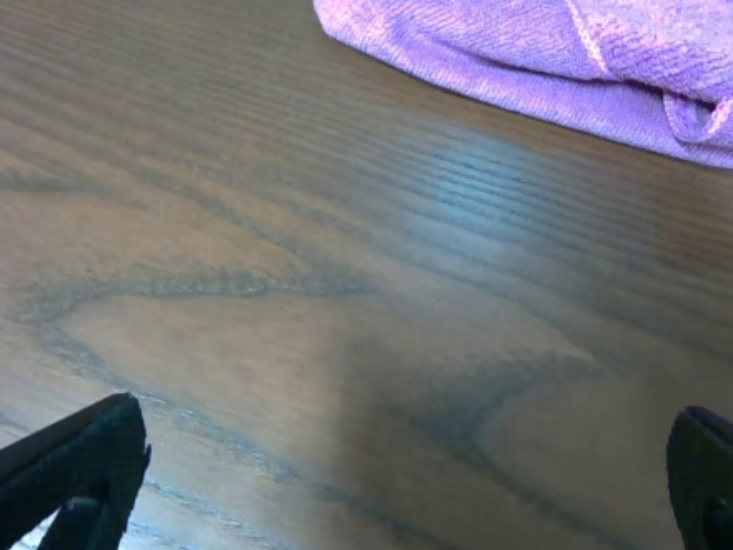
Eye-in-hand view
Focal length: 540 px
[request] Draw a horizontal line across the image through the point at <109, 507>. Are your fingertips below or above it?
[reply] above
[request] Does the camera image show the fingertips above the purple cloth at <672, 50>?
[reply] no
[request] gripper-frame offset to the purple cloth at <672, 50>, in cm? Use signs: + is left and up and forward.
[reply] -9.4, +5.5, +13.1
